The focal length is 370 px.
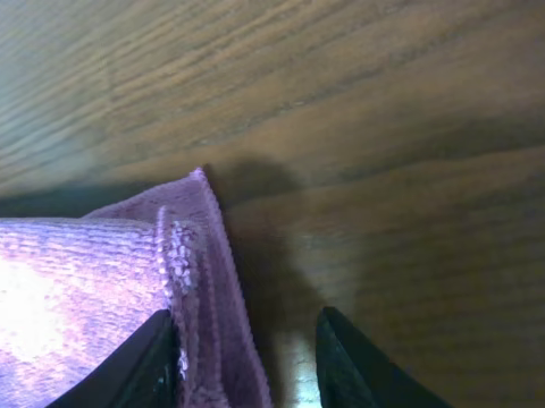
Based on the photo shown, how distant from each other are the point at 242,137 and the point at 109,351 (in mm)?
90

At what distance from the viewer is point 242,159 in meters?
0.131

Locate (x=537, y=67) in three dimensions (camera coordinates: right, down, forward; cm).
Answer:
(6.7, -3.5, 9.9)

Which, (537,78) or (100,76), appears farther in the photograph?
(100,76)

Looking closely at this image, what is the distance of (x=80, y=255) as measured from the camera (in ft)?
0.405

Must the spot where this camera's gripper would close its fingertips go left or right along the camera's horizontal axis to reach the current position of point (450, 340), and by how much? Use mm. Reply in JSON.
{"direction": "right", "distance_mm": 54}

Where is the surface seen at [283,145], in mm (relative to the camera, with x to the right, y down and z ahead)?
(3, -20, 125)

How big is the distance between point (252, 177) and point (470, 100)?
6.8 cm

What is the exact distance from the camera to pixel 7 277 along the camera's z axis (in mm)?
138

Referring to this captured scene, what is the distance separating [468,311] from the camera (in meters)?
0.098

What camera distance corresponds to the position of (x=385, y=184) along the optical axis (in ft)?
0.361

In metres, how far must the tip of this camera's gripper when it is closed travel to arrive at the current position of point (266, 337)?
0.027

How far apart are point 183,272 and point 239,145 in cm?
5.1

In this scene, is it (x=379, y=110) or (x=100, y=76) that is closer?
(x=379, y=110)

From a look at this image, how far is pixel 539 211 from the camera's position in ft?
0.311

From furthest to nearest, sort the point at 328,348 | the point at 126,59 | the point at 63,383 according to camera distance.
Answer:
the point at 126,59 → the point at 63,383 → the point at 328,348

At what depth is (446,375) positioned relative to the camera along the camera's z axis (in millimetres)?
98

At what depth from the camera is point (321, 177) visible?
0.388 feet

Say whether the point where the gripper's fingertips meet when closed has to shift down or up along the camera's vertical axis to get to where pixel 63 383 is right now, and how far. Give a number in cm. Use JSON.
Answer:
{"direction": "down", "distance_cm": 3.5}

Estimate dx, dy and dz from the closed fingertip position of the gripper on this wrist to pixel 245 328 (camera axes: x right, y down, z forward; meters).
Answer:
(0.000, 0.005, 0.023)

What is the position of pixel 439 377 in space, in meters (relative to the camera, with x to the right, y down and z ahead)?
(0.043, 0.045, 0.099)

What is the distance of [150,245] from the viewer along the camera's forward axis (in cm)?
11.3

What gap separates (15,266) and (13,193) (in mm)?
72

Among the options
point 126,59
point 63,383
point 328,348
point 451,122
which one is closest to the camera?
point 328,348

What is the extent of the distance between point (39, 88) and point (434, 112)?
0.194m

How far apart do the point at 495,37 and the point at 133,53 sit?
137 mm
